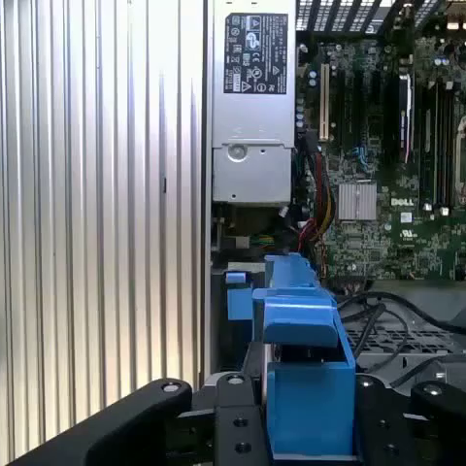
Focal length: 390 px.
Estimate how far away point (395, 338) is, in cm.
42.8
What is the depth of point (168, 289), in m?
0.472
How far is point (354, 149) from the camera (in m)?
0.439
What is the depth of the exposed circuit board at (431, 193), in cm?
45.0
